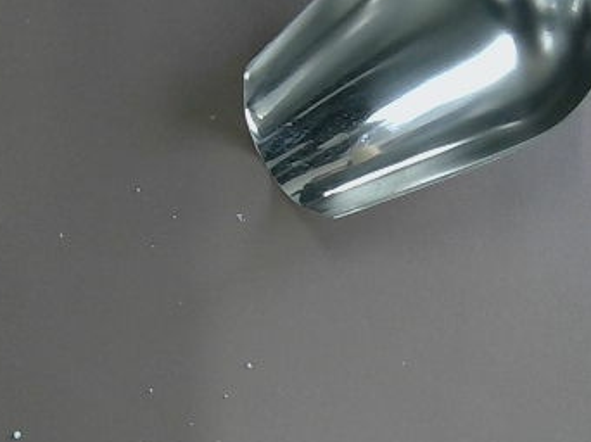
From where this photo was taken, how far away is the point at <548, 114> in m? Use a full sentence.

In camera coordinates, the point at <548, 114> has a depth of 0.303 m.

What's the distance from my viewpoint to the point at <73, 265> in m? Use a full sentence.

The image puts the point at <73, 265> at a depth of 0.339 m.

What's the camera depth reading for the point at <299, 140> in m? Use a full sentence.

The point at <299, 140> has a depth from the camera of 0.324 m.

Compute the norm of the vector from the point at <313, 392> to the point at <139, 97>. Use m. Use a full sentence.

distance from the point at <313, 392> to the point at <139, 97> is roughly 0.143 m

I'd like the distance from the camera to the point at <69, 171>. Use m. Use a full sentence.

The point at <69, 171> lies at roughly 0.340 m from the camera.

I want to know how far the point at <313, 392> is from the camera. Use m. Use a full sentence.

The distance between the camera and the point at <313, 392> comes out to 0.333 m.

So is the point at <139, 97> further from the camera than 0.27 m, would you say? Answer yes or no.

Yes.

